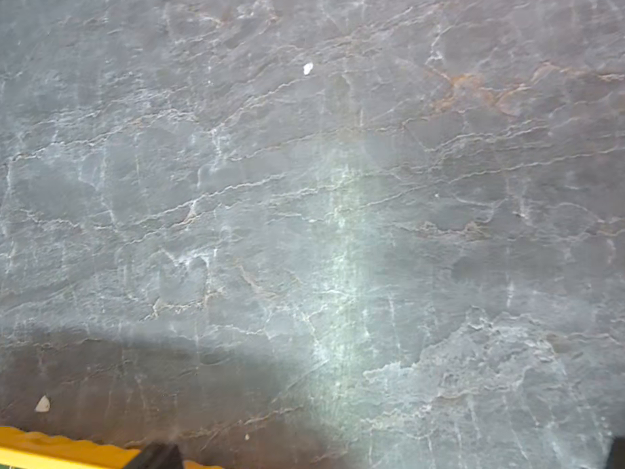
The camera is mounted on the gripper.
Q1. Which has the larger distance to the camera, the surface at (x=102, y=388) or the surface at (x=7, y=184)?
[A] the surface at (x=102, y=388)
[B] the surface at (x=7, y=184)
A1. B

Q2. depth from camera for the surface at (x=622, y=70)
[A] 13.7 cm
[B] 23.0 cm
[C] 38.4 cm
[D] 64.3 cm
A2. B

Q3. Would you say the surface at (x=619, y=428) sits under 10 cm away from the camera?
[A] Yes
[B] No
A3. B

